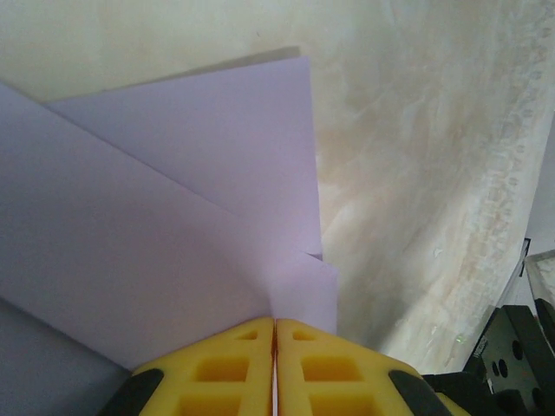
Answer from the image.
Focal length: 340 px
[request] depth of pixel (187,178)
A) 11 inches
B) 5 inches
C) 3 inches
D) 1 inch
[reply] C
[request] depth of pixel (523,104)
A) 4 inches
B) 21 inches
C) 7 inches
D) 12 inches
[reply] D
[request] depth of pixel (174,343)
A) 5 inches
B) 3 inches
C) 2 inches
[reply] B
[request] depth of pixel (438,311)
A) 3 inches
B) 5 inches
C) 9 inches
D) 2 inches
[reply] C
